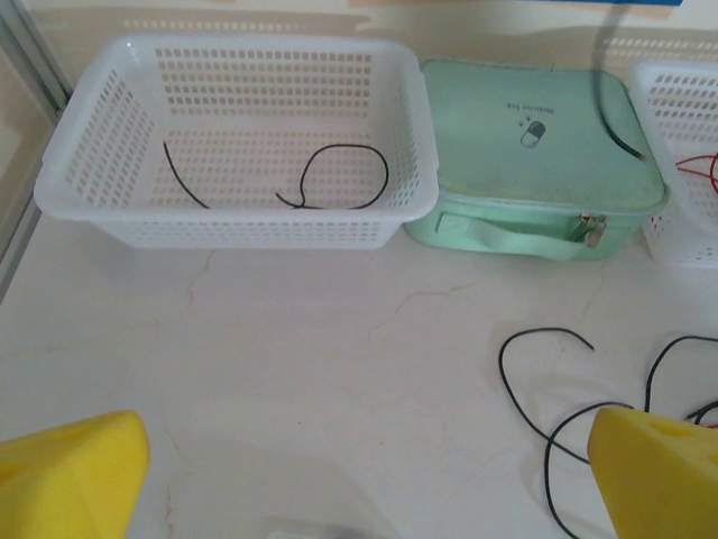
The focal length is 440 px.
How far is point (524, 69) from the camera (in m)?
0.517
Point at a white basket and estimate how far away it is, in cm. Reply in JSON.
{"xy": [242, 107], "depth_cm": 55.1}
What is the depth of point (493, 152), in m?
0.445
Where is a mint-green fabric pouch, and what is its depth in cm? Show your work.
Position in the image: (536, 182)
Opposite edges: (439, 151), (660, 174)
Size in the image = √((660 - 439)² + (174 - 151)²) = 222 px
Real size ≈ 22.0 cm
Depth = focal length × real size / size in the image = 440 × 22.0 / 222 = 43.6 cm
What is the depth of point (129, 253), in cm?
46.2
